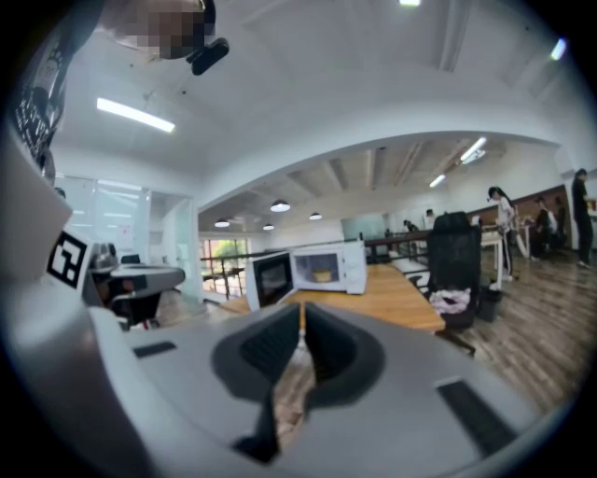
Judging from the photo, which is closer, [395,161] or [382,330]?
[382,330]

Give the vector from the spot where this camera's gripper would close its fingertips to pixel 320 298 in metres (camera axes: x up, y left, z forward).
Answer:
(-0.284, -0.098, 0.584)

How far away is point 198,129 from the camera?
2.120 m

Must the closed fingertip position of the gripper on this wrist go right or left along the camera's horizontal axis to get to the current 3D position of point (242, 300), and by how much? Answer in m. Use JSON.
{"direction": "left", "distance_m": 0.356}

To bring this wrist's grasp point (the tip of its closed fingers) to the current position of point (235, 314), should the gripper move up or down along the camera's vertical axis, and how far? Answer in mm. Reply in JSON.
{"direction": "down", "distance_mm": 330}

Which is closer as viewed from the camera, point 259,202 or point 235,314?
point 235,314

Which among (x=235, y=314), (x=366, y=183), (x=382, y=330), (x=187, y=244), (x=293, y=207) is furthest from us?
(x=293, y=207)

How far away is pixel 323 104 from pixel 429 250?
7.710 feet

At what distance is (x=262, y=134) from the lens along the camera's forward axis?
6.867 feet

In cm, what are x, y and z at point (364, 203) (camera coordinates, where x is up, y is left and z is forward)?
(126.0, -259.8, 562.0)

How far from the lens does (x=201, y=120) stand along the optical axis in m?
1.958

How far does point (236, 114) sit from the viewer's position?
2076 millimetres

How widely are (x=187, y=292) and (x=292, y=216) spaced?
5.182 m

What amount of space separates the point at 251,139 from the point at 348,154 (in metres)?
1.761

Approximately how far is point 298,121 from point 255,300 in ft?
7.733

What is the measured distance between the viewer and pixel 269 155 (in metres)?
2.002

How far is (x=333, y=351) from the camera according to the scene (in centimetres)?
6.8

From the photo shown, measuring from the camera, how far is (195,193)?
2.816 m

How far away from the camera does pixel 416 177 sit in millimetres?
4597

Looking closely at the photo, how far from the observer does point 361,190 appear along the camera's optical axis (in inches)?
223.25

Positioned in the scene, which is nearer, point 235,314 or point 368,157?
point 235,314

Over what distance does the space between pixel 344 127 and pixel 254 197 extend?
15.416 ft

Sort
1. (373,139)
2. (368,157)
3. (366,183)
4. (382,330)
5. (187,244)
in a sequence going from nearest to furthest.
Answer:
(382,330), (373,139), (187,244), (368,157), (366,183)

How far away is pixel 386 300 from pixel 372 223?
562.2cm

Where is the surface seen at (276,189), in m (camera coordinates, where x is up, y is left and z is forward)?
(1.715, 1.034, 5.321)

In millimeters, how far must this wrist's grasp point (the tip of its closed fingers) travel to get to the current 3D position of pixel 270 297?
577

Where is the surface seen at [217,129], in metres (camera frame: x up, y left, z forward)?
(2.215, 1.806, 2.303)
